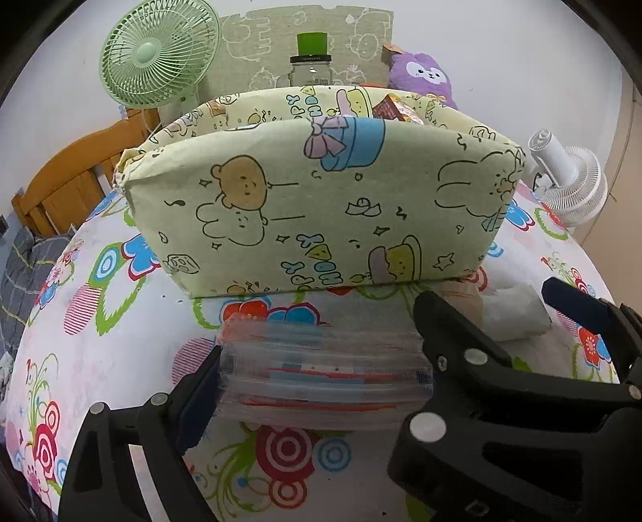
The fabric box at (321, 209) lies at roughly 98 mm from the camera.
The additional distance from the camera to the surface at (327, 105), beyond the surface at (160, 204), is 97 mm.
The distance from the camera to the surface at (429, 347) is 76 mm.
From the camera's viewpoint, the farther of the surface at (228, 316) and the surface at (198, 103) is the surface at (198, 103).
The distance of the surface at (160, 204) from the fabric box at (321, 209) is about 68 mm.
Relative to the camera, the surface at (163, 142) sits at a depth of 100 mm.
